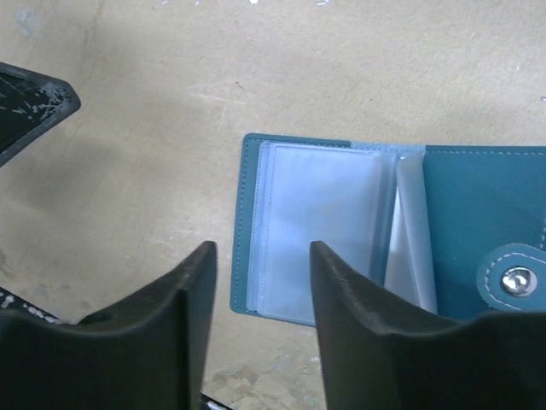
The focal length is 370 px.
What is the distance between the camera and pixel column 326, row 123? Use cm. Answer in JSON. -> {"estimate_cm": 19.8}
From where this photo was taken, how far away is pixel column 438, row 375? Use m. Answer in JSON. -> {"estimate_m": 0.047}
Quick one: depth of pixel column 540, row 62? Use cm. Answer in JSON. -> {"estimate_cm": 17.5}
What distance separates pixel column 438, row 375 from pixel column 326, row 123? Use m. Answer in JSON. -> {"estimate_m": 0.165}
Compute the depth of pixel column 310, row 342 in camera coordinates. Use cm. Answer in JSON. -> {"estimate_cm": 21.2}
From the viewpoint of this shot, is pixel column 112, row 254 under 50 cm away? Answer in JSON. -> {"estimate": true}
